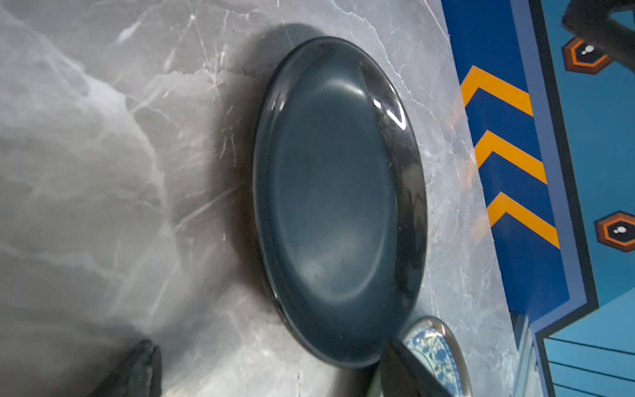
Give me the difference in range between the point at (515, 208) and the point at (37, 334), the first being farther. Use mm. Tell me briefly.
The gap is 400 millimeters.

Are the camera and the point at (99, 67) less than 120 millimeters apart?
yes

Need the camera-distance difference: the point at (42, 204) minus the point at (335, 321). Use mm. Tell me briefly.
Approximately -77 millimeters.

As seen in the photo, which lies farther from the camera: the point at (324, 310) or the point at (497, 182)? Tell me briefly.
That's the point at (497, 182).

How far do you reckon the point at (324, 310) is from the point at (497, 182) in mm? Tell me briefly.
Best guess: 410 millimeters.

